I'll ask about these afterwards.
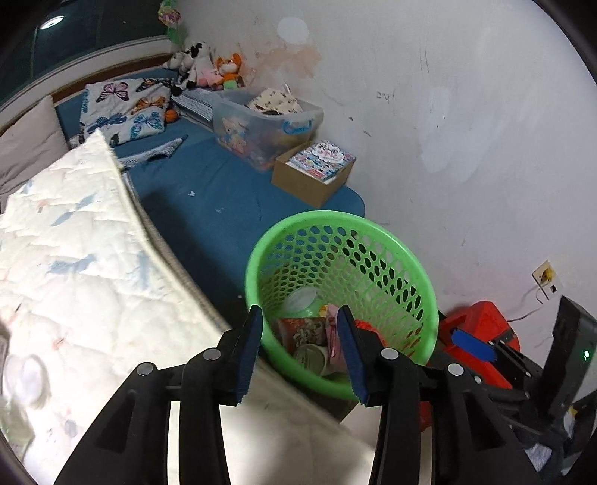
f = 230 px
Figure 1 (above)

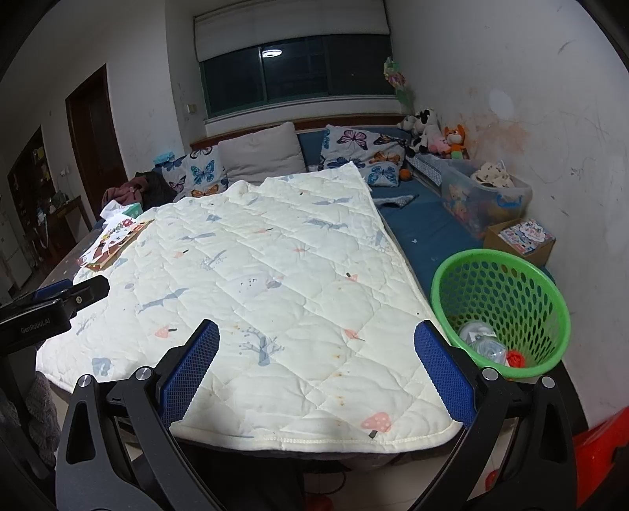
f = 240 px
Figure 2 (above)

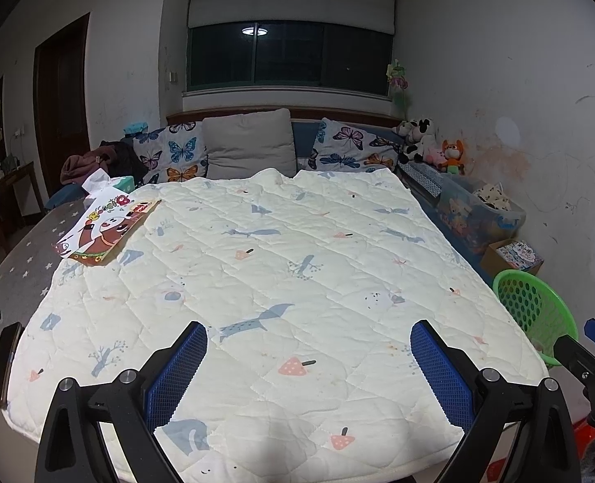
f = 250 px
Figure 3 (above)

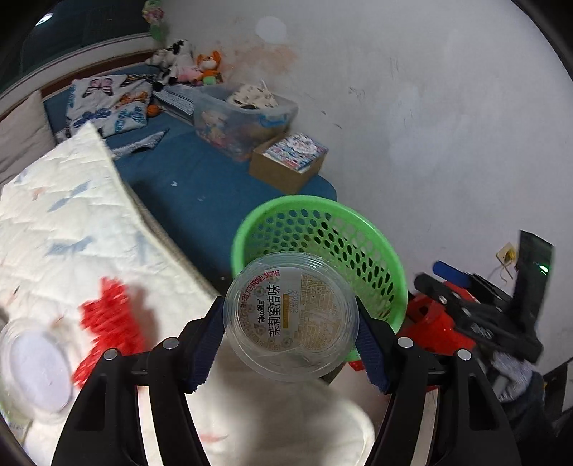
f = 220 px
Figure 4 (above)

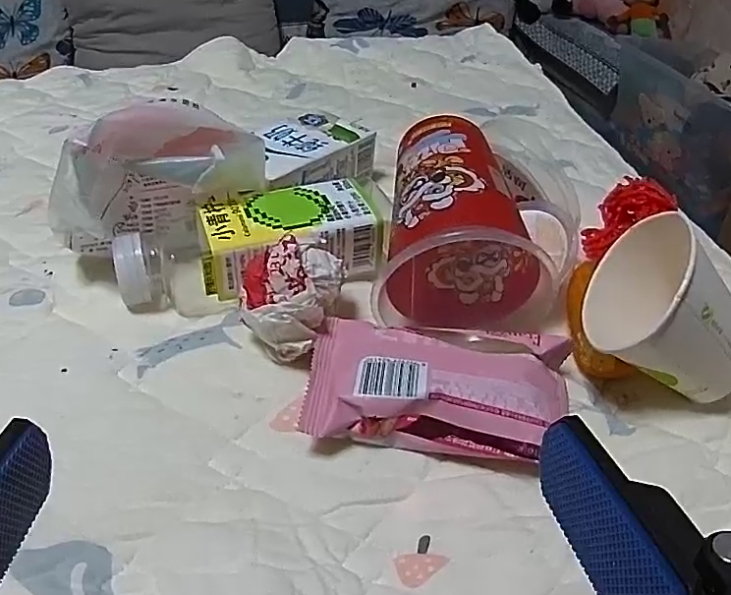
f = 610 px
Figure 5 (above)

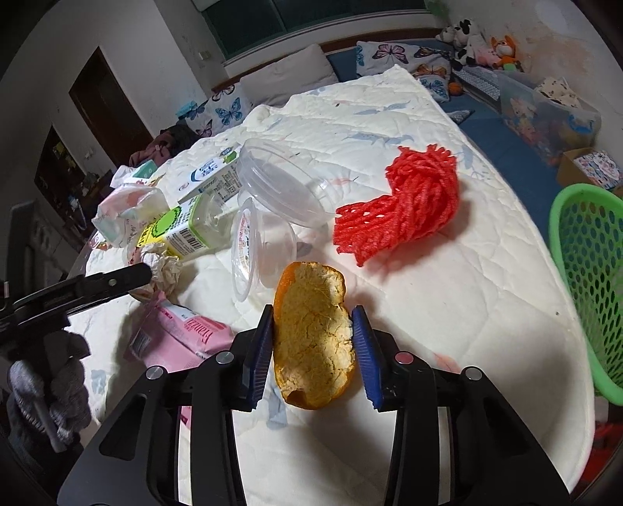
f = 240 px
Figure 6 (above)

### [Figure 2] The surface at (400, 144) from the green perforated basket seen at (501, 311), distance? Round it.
roughly 148 cm

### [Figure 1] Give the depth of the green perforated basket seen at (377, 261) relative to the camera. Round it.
roughly 38 cm

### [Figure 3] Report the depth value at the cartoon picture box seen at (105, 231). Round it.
roughly 43 cm

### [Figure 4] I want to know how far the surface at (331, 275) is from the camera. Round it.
roughly 11 cm

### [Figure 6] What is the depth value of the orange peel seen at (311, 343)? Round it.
roughly 11 cm

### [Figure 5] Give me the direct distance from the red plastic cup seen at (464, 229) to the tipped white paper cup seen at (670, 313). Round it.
roughly 10 cm

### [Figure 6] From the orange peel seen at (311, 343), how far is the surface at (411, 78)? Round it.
roughly 49 cm

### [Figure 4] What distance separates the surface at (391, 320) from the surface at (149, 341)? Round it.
roughly 30 cm

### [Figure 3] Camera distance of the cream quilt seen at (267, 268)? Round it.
roughly 37 cm

